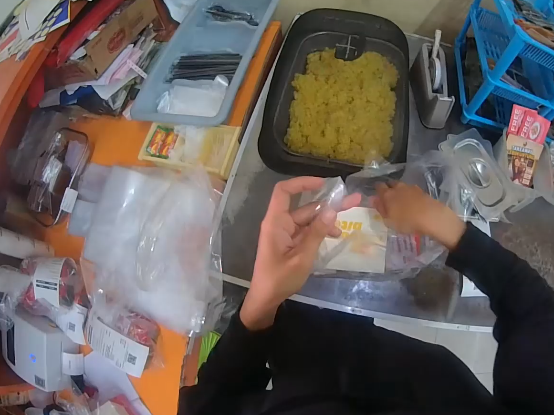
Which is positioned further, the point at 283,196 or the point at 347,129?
the point at 347,129

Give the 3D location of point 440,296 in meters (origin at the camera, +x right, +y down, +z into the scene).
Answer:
(0.327, 0.188, 0.515)

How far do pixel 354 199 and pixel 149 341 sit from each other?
524 mm

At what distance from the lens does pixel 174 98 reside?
71.2cm

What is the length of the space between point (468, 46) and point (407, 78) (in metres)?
0.26

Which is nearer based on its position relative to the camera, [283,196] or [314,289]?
[283,196]

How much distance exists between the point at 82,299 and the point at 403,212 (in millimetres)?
730

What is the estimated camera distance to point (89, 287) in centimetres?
50.7

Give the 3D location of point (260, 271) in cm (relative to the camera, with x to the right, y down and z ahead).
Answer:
(-1.7, 6.3, 28.7)

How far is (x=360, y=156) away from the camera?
0.58m

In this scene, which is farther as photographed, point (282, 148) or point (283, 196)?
point (282, 148)

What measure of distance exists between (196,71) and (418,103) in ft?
1.89

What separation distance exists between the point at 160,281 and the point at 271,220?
426mm

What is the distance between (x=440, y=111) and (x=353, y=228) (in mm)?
354

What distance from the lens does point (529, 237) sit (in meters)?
0.51

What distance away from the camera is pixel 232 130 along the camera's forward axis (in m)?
0.62

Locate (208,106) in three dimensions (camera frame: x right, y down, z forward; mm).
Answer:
(-169, -239, 668)

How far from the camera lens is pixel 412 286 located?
1.750ft

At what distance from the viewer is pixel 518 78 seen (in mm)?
467

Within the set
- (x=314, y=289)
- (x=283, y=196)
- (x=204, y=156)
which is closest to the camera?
(x=283, y=196)

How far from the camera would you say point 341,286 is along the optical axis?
0.57 metres

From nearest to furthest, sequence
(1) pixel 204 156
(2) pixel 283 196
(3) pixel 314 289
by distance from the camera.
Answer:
(2) pixel 283 196 → (3) pixel 314 289 → (1) pixel 204 156

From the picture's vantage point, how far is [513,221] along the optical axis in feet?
1.74
